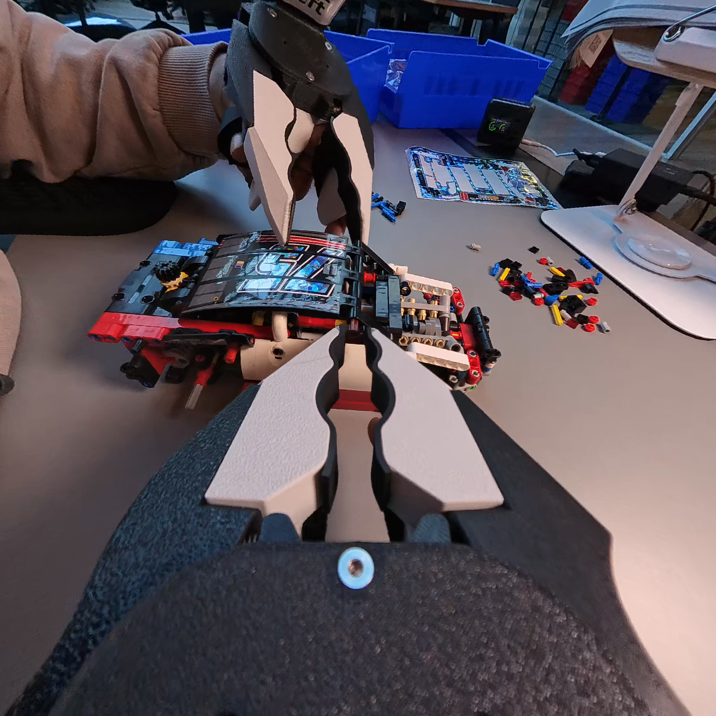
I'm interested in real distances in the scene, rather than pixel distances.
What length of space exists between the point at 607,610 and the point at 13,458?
0.25 m

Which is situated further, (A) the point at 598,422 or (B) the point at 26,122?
(B) the point at 26,122

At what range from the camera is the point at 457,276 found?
29.4cm

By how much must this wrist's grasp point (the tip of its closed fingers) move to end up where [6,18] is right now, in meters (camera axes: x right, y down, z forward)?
(-0.262, -0.239, 0.072)

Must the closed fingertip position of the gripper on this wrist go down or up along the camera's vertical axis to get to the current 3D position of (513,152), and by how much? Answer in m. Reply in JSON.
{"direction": "up", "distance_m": 0.347}

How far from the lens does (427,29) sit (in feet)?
9.11

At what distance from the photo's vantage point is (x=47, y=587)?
0.430 ft

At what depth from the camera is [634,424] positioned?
0.680ft

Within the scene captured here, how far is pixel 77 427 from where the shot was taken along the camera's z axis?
174 millimetres

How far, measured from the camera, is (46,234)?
0.911ft

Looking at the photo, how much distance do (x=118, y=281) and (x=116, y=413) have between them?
0.426ft

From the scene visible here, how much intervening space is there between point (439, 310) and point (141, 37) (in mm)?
317

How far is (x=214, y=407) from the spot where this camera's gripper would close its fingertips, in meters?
0.11

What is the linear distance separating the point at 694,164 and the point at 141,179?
4.44 metres

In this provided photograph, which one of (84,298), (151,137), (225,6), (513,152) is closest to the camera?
(84,298)

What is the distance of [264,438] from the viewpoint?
0.08 metres

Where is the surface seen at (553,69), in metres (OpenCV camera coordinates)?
(2.479, -3.649, 3.800)

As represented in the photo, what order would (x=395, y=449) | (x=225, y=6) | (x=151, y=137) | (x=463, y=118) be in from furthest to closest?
(x=225, y=6), (x=463, y=118), (x=151, y=137), (x=395, y=449)

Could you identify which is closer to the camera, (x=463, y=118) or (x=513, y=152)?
(x=513, y=152)

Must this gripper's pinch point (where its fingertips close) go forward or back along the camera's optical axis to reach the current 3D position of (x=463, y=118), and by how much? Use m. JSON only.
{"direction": "forward", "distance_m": 0.414}

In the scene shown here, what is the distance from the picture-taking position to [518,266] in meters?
0.31

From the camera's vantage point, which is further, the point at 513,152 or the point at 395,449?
the point at 513,152

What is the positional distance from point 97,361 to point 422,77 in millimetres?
612

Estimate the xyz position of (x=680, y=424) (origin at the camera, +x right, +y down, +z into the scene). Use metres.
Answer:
(0.226, 0.047, 0.210)

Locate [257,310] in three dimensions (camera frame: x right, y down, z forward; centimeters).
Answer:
(-5.0, -2.4, 15.0)

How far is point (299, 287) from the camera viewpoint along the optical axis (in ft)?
0.51

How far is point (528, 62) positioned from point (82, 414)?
790 mm
